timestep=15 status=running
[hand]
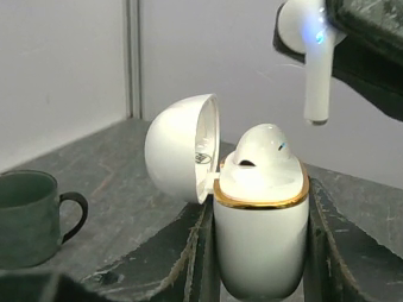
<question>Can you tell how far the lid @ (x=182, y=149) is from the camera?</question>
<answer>11.9 cm.</answer>
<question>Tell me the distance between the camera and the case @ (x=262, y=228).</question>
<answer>10.8 cm.</answer>
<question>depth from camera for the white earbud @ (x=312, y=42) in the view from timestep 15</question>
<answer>10.0 cm.</answer>
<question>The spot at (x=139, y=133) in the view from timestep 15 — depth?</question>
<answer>95.6 cm.</answer>
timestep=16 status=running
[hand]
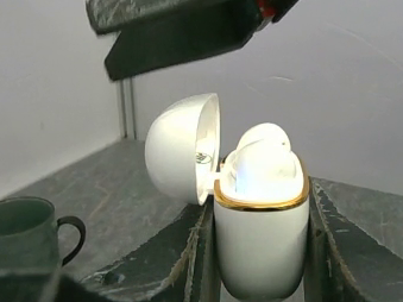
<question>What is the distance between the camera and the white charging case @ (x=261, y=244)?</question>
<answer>10.6 cm.</answer>
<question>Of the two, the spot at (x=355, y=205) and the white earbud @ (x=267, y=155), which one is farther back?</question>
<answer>The spot at (x=355, y=205).</answer>
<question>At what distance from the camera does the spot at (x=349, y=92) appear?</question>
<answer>79.7 cm.</answer>
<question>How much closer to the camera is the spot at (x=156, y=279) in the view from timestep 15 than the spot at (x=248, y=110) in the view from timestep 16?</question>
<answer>83.5 cm.</answer>
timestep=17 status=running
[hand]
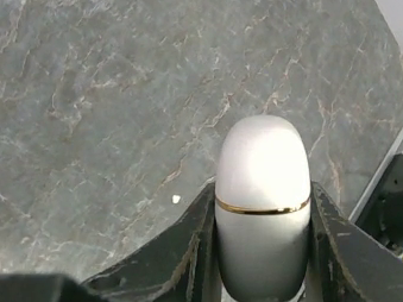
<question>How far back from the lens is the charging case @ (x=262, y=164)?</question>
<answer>10.7 cm.</answer>
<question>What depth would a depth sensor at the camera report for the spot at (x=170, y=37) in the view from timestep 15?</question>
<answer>96.1 cm.</answer>
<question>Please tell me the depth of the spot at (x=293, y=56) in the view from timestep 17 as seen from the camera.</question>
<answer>49.7 cm.</answer>
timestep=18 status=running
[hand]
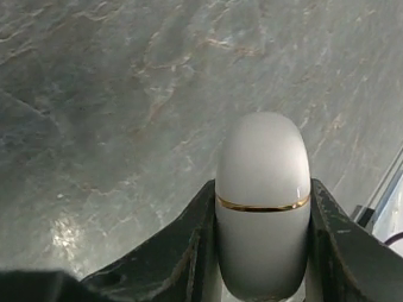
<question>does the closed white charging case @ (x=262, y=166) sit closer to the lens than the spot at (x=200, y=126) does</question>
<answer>Yes.</answer>
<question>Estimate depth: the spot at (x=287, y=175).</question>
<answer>10.5 cm.</answer>
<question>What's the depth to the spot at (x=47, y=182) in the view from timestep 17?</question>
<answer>31.5 cm.</answer>
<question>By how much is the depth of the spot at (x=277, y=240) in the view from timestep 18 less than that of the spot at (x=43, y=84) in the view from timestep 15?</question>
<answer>75.8 cm.</answer>
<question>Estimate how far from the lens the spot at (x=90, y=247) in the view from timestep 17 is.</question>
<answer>32.3 cm.</answer>
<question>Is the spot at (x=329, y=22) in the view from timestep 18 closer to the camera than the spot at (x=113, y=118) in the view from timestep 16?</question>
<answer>Yes.</answer>
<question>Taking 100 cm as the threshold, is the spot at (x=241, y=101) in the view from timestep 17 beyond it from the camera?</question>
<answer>No.</answer>
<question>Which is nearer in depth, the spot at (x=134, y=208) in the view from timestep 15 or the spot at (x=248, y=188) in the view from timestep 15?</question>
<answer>The spot at (x=248, y=188) in the view from timestep 15.</answer>
